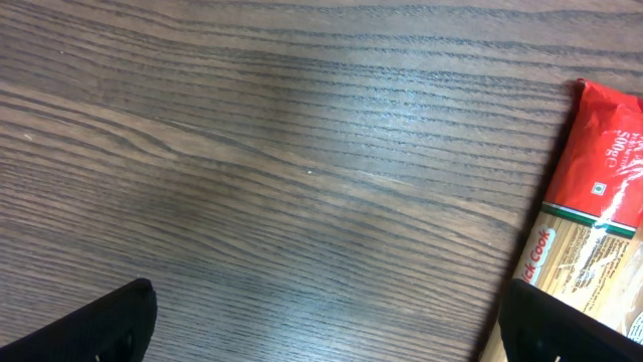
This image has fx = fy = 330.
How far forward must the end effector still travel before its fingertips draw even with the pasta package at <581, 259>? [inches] 2.4 in
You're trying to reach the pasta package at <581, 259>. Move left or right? right
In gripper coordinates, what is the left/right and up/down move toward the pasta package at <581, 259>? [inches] right 5.3 in, then down 1.5 in
